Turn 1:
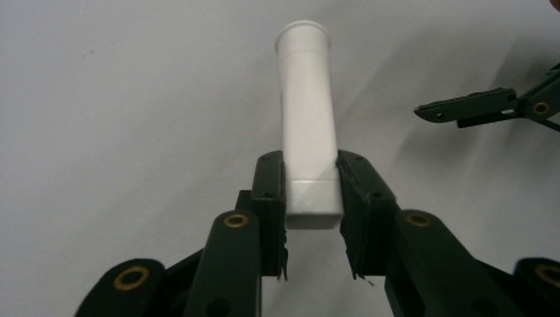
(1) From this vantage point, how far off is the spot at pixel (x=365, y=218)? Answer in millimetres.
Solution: 70
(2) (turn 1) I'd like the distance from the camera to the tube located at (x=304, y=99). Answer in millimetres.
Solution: 95
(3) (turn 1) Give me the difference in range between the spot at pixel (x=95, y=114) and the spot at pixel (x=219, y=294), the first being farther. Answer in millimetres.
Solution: 126
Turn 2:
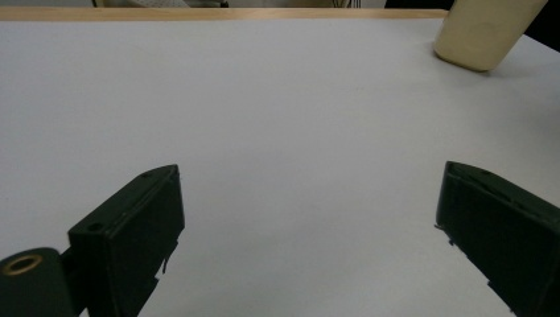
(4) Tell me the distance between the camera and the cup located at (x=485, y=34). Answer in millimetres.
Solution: 337
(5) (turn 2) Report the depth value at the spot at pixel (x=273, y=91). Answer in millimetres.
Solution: 274
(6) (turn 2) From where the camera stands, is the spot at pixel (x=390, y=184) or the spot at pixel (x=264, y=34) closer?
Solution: spot at pixel (x=390, y=184)
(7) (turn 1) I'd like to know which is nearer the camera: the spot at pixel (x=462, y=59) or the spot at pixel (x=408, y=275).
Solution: spot at pixel (x=408, y=275)
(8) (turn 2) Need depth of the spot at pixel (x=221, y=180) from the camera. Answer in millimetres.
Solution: 194
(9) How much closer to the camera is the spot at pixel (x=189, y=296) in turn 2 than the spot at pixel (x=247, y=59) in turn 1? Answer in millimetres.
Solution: 56
